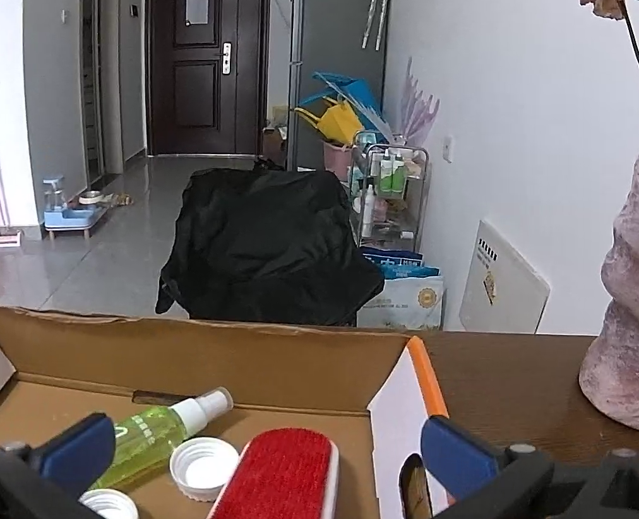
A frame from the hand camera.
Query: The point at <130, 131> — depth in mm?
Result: 3982
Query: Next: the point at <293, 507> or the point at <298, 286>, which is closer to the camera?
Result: point at <293, 507>
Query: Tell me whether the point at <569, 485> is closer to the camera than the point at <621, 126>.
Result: yes
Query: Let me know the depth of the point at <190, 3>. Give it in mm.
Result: 3868
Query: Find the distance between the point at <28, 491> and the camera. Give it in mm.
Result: 60
